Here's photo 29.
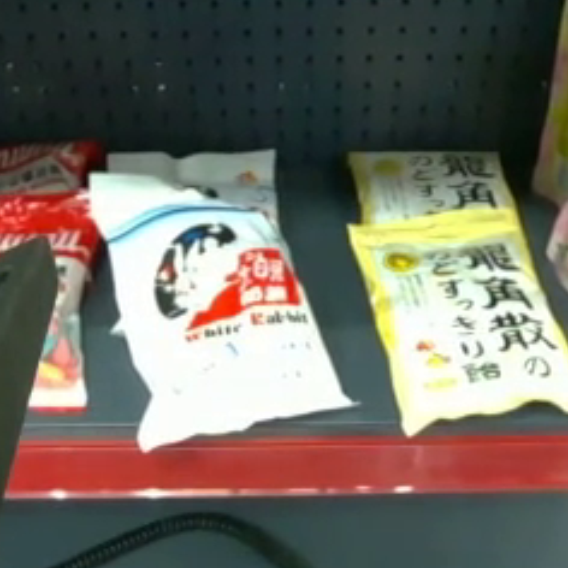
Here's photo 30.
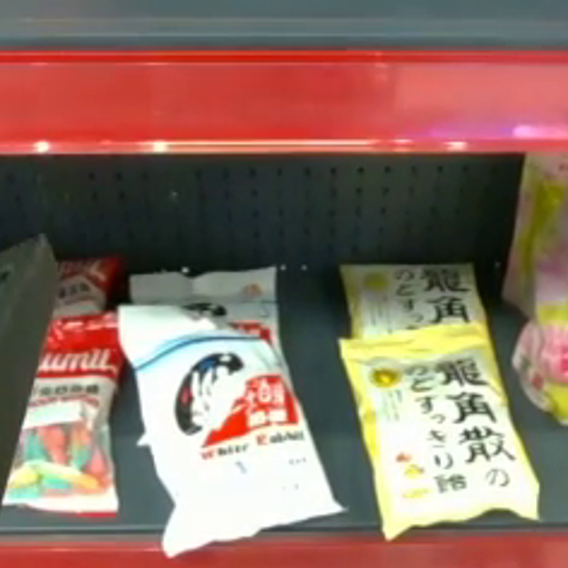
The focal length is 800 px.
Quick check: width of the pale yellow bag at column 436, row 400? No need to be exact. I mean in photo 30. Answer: roughly 11 centimetres
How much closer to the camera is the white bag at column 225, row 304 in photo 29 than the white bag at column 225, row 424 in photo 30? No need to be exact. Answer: 9 centimetres
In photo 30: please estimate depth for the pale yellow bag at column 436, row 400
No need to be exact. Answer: roughly 63 centimetres
